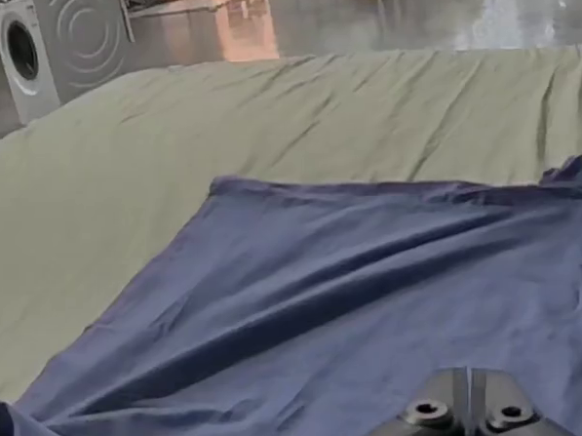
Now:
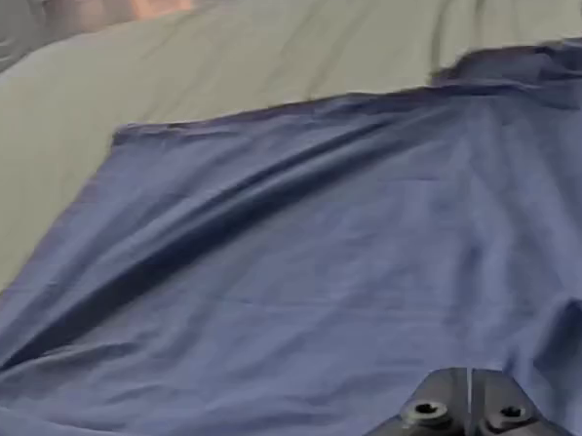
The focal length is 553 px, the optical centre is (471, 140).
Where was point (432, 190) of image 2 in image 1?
[543, 295]
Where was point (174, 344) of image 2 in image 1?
[277, 419]
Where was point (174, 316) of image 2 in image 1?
[277, 390]
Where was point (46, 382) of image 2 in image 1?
[137, 435]
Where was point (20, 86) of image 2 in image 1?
[109, 109]
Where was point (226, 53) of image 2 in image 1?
[328, 114]
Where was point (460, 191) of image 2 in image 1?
[571, 298]
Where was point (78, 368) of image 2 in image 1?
[171, 427]
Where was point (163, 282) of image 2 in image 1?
[266, 352]
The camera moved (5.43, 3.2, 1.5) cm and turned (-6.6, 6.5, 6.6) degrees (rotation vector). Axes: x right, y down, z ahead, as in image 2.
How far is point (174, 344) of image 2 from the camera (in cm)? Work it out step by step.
In image 1: (277, 419)
Lens distortion: too large to triangulate
Depth ≈ 34.4 cm
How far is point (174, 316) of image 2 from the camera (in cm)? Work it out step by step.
In image 1: (277, 390)
Lens distortion: too large to triangulate
Depth ≈ 36.8 cm
